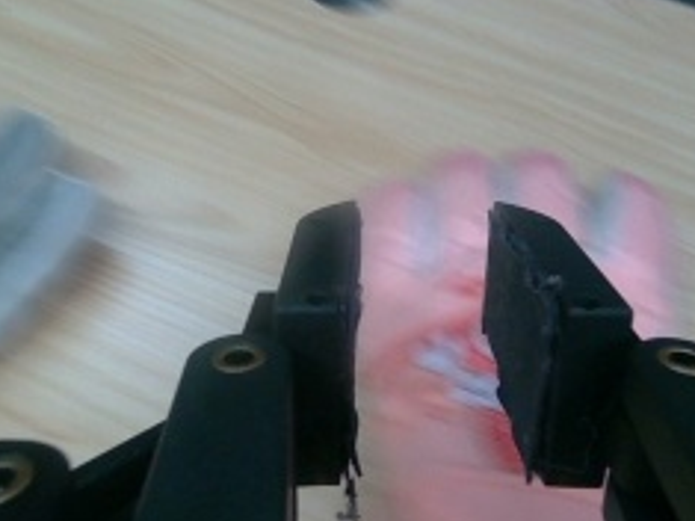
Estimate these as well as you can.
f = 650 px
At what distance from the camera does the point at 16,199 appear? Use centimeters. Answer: 21.9 cm
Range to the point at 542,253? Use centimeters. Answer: 8.6 cm
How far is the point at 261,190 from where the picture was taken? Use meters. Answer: 0.261 m
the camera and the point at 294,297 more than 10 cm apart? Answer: nope
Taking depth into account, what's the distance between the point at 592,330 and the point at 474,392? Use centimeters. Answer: 11.6 cm
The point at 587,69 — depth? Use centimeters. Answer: 31.9 cm
